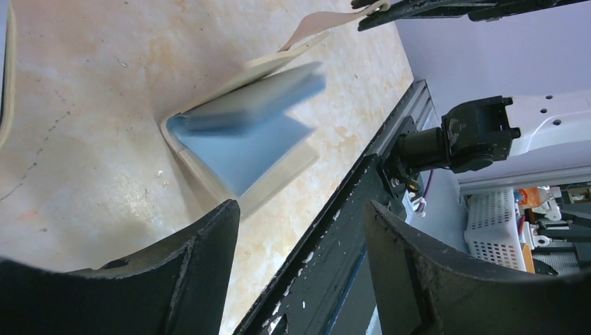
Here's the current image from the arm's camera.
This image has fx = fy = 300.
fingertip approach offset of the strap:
9.2 centimetres.
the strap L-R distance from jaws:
Right: 1.0 centimetres.
